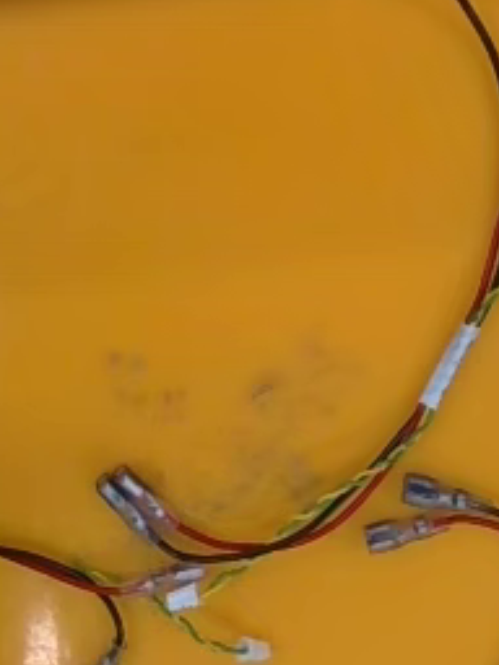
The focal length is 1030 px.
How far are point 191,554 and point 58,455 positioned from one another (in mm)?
43

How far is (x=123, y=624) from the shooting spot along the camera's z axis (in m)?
0.29

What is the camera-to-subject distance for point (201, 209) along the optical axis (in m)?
0.24

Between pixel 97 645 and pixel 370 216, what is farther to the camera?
pixel 97 645

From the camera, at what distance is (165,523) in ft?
0.89

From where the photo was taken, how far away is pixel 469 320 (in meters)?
0.25

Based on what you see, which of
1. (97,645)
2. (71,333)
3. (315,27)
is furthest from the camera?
(97,645)

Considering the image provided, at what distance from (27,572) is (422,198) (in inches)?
5.69

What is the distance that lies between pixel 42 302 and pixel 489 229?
0.358 feet

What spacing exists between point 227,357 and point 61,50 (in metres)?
0.08

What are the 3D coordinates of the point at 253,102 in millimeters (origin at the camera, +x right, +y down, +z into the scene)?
(1, -53, 231)

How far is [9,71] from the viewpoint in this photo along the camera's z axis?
0.757ft

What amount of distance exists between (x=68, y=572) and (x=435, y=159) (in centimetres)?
14.4

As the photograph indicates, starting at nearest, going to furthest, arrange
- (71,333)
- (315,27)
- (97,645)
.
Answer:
(315,27) → (71,333) → (97,645)

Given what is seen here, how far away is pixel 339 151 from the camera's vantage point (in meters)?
0.23

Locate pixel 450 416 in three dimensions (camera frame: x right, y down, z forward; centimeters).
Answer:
(5.0, 2.1, 26.0)

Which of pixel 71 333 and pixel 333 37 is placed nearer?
pixel 333 37

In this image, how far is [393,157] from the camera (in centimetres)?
23.5

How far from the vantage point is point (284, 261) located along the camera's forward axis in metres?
0.25

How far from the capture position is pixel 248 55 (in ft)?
0.74

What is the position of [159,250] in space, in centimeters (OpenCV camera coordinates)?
(-2.1, -2.0, 24.6)

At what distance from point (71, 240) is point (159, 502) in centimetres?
7.3

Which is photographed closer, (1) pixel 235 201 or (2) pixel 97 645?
(1) pixel 235 201
